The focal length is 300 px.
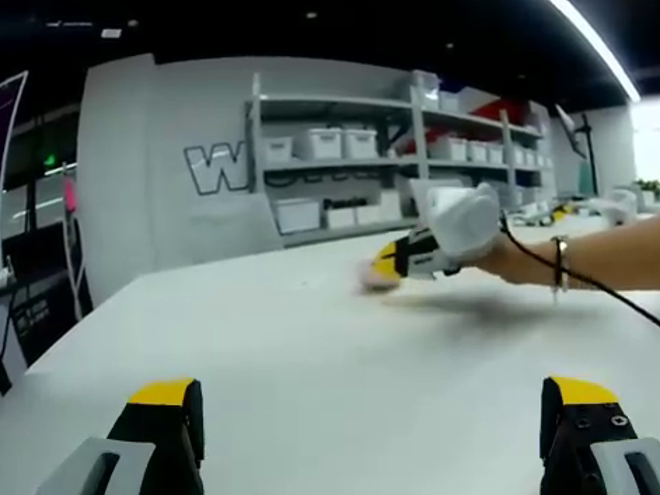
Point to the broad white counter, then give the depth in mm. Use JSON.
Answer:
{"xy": [338, 380], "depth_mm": 212}

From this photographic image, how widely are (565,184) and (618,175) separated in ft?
3.280

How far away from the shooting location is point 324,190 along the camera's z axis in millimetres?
2378

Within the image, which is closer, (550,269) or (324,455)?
(324,455)

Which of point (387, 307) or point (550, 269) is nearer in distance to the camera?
point (550, 269)

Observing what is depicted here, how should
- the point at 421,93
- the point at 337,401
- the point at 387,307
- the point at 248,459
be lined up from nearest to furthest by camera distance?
the point at 248,459 < the point at 337,401 < the point at 387,307 < the point at 421,93

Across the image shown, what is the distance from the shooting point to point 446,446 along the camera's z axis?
0.125 m

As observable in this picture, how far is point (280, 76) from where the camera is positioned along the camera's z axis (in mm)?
2325

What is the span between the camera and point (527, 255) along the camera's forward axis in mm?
279

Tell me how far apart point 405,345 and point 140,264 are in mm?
2168

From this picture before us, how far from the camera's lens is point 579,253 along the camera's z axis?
234 millimetres

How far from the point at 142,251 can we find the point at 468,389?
2.243 meters

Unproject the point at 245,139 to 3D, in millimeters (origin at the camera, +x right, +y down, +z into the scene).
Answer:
(-698, -862, 2215)

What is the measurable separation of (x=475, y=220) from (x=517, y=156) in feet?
10.432

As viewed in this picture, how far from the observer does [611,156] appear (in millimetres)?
2720

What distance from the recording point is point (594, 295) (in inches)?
10.54

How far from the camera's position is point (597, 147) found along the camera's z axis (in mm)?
2922

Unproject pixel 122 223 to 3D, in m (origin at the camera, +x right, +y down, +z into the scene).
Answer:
(-1.536, -0.189, 1.773)
